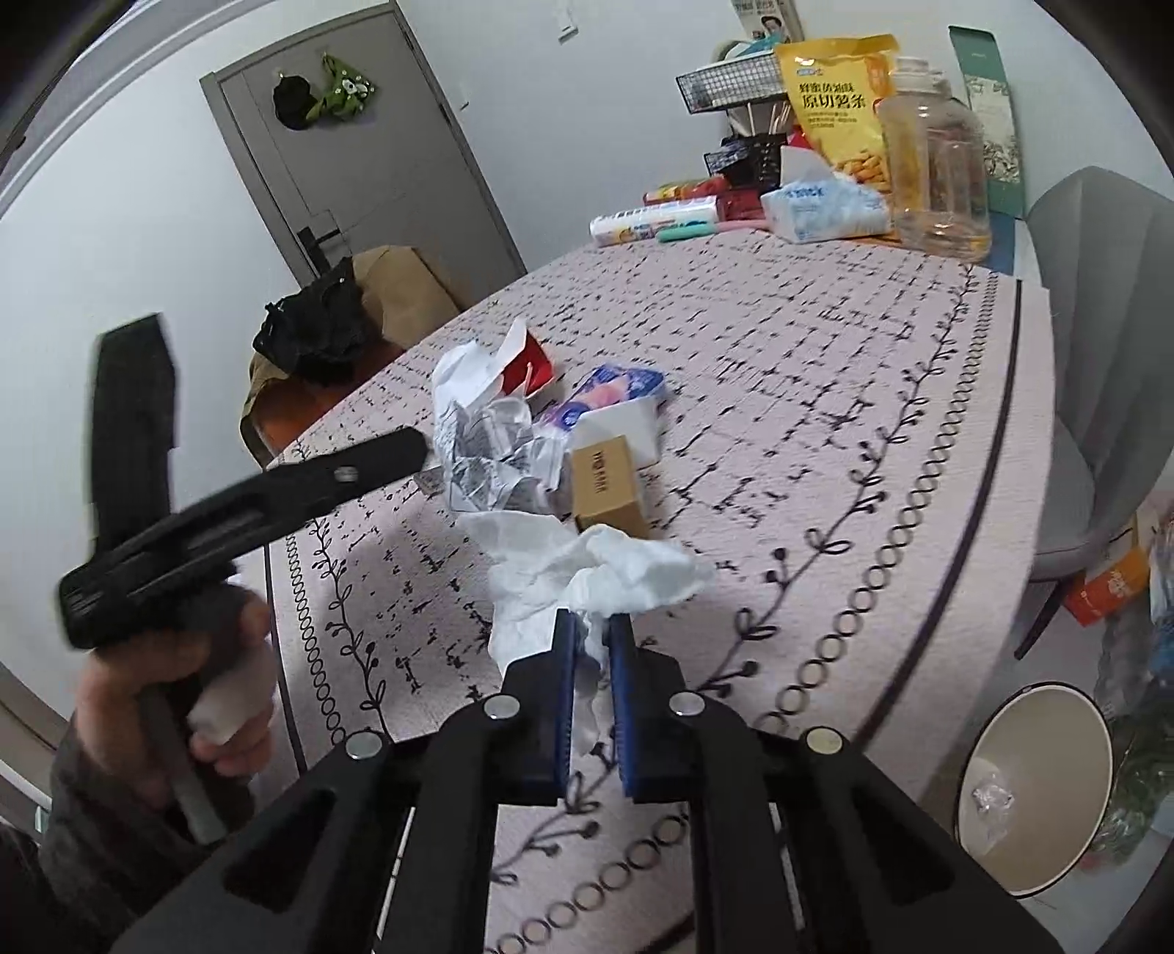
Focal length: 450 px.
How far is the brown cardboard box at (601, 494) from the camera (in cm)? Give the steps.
True span: about 2.7 cm
Edge pixels: (573, 501), (637, 486)
Span in the image = sqrt((637 - 573)^2 + (501 - 486)^2) = 66 px
Distance = focal length * true span / span in the image = 450 * 2.7 / 66 = 18.4 cm
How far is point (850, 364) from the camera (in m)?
0.24
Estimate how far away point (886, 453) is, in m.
0.18
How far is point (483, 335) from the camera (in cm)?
49.1
